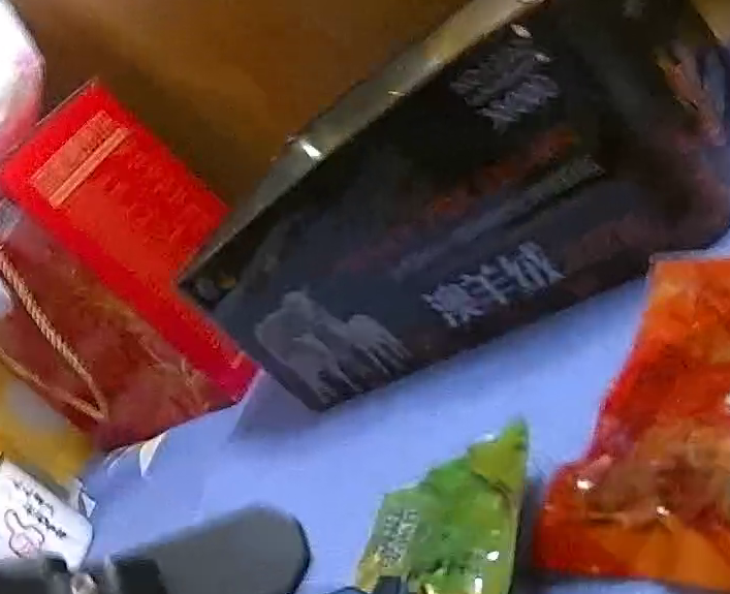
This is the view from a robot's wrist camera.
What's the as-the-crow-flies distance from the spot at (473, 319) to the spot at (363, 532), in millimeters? approx 78 millimeters
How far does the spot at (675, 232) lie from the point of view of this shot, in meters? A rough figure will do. Its depth is about 0.20 meters.
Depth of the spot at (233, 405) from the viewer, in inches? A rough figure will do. It's about 18 inches away.
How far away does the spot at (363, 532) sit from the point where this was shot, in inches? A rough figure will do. Close to 9 inches.
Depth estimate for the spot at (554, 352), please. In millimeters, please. 217 millimeters or so.
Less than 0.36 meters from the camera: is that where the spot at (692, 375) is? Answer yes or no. Yes.
